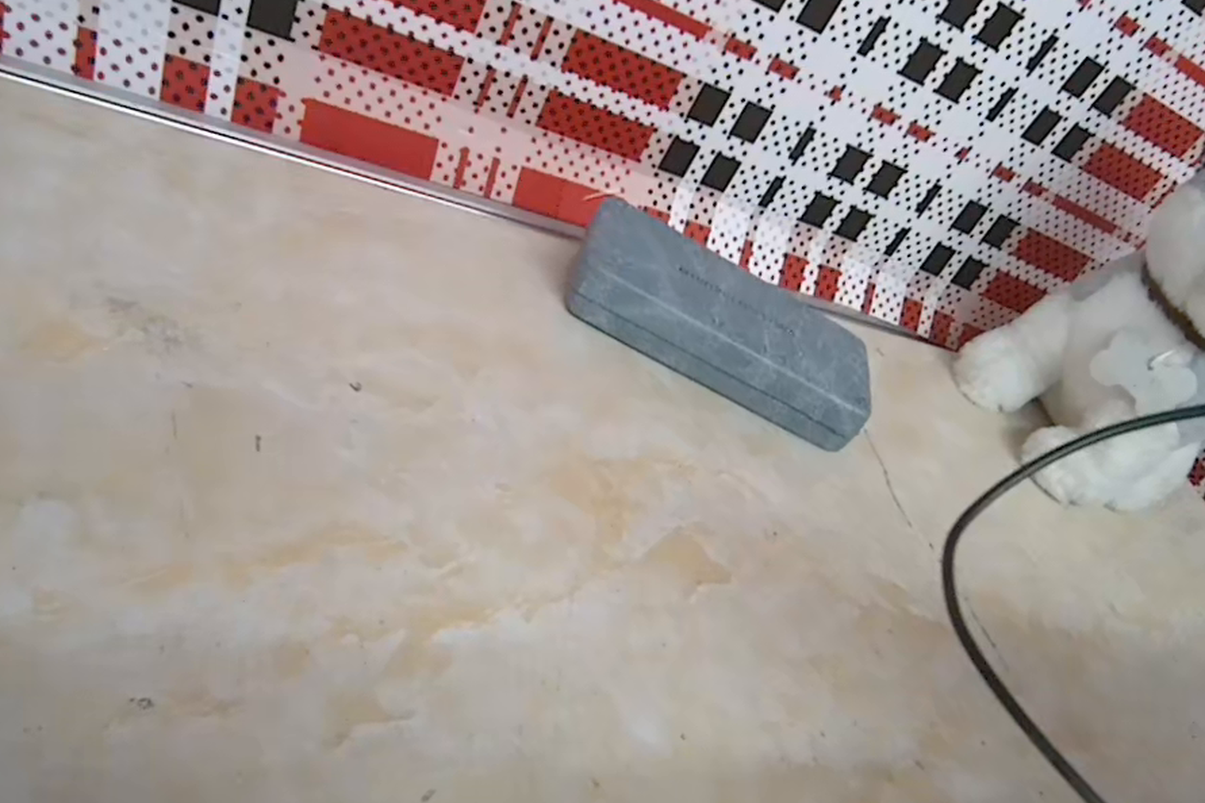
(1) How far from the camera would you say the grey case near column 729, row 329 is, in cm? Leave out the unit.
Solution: 43.9
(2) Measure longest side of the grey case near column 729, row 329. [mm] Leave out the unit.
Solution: 160
